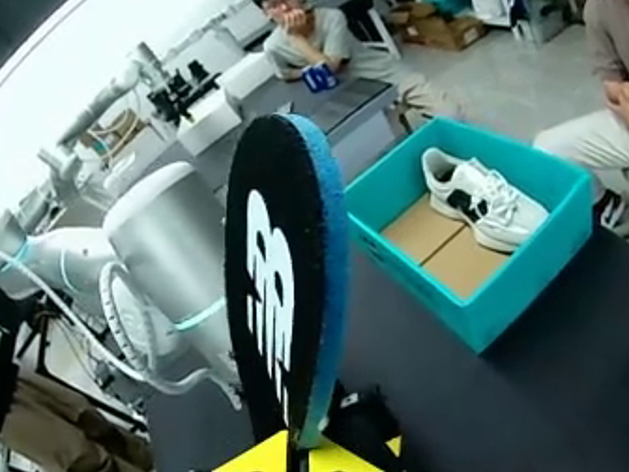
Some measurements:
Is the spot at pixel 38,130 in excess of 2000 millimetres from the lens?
Yes
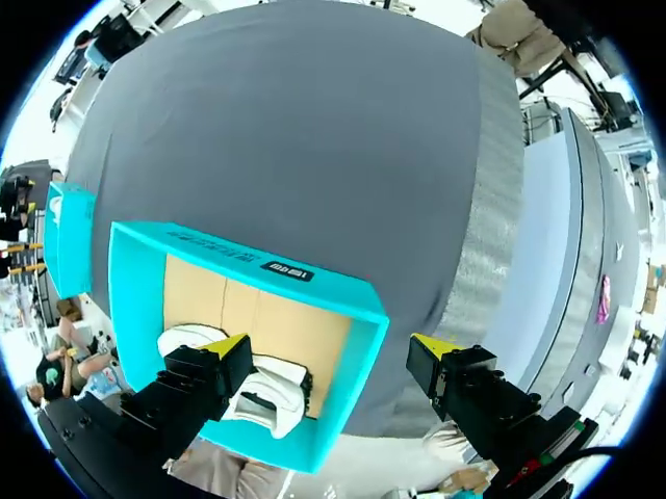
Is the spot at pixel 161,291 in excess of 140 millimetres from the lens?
Yes
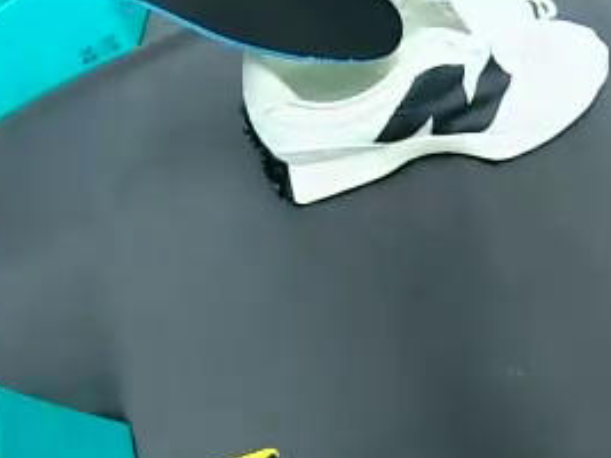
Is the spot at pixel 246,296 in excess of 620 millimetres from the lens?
No
